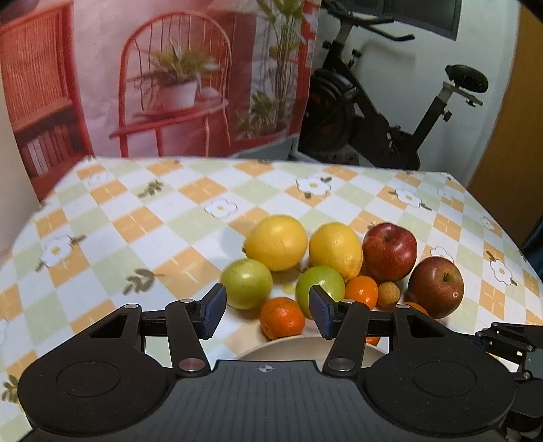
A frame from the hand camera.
In this image, which is closer: point 162,51 or point 369,355? Tell me briefly. -> Between point 162,51 and point 369,355, the lens is nearest to point 369,355.
Estimate depth: point 187,238. Tell me briefly. -> Relative to the camera, point 187,238 sits at a depth of 11.4 inches.
Between point 169,222 and point 223,339, which is nearer the lens? Tell me briefly. -> Of point 223,339 and point 169,222, the one in front from the camera's view is point 223,339.
